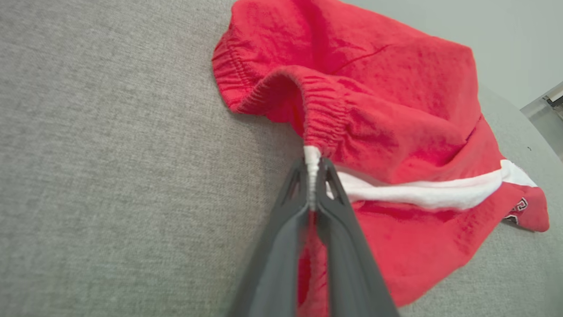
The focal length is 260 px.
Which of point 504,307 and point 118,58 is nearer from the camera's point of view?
point 118,58

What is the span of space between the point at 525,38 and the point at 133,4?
3.380 ft

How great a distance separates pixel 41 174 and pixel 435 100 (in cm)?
18.8

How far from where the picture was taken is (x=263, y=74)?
146 mm

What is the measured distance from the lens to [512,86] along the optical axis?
864 mm

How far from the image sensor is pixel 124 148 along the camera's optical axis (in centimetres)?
11.5

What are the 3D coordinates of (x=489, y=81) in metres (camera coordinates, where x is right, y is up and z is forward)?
(0.720, 0.267, 0.833)

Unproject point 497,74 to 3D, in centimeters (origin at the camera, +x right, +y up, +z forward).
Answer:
(73.7, 28.8, 81.8)

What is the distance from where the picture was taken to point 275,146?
14.8 cm

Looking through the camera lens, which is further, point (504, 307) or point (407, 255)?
point (504, 307)

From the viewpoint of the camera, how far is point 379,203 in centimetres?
13.8

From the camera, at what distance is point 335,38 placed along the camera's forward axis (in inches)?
5.83

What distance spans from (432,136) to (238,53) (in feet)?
0.38

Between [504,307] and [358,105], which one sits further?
[504,307]

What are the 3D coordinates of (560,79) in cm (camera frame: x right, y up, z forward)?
(101.4, 28.7, 83.3)

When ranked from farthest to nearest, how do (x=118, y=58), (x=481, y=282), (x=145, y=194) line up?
1. (x=481, y=282)
2. (x=118, y=58)
3. (x=145, y=194)

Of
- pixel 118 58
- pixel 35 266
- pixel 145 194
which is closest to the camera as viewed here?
pixel 35 266

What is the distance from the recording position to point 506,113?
411mm

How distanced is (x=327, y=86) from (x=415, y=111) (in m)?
0.05

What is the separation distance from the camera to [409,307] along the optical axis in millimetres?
138

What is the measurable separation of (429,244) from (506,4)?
841 millimetres

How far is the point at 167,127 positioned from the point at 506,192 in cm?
24.3

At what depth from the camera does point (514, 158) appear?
0.985ft
